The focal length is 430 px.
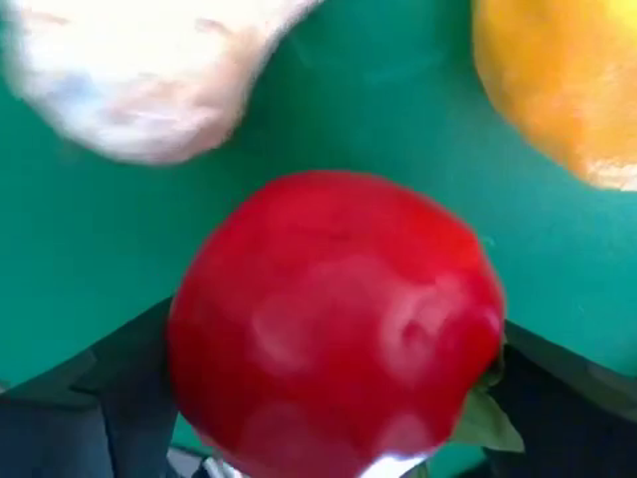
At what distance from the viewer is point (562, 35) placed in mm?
70

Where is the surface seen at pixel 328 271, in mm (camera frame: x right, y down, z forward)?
(1, 5, 72)

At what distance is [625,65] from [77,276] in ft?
0.490

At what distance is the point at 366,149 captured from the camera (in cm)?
11.8

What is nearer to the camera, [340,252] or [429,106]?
[340,252]

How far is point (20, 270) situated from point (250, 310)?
0.106 metres

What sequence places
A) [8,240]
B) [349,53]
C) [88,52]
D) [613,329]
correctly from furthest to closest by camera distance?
[613,329], [8,240], [349,53], [88,52]

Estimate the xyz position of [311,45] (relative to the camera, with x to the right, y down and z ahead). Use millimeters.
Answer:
(-2, -46, 102)

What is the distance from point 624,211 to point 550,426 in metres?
0.091

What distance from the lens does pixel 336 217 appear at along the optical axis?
0.253ft

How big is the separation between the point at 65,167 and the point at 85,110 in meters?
0.058

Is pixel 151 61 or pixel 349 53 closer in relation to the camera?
pixel 151 61

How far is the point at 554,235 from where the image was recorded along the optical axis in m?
0.140

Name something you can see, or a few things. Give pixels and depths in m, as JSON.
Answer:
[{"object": "yellow-orange fruit", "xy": [592, 80], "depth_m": 0.072}, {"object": "whitish bulb", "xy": [134, 72], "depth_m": 0.067}, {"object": "red round fruit", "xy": [336, 316], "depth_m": 0.071}]

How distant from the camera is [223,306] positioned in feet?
0.242

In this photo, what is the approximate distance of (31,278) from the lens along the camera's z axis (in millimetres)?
136

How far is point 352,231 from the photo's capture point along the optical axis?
0.247ft

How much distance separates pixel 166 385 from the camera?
81 mm
